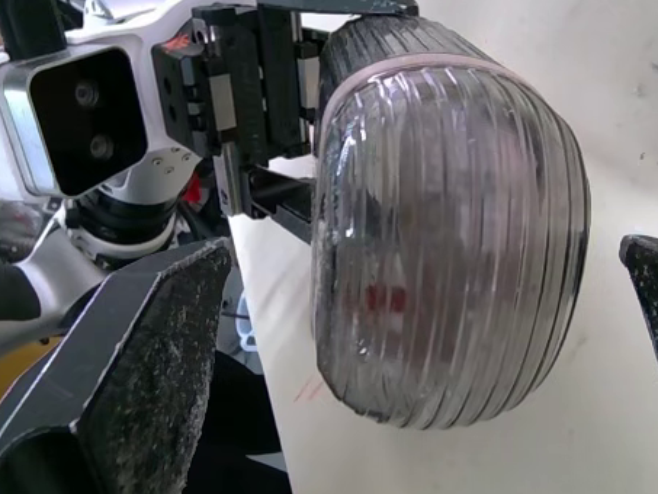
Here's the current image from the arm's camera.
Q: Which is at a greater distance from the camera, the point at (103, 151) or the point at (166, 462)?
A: Out of the point at (103, 151) and the point at (166, 462), the one further from the camera is the point at (103, 151).
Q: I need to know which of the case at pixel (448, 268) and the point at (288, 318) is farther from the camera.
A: Ranking the case at pixel (448, 268) and the point at (288, 318) by depth, the farther comes out as the point at (288, 318).
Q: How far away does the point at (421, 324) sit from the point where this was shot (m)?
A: In camera coordinates, the point at (421, 324) has a depth of 0.094 metres.
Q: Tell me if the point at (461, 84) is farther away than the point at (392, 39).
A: no
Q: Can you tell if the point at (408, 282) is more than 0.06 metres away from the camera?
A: yes
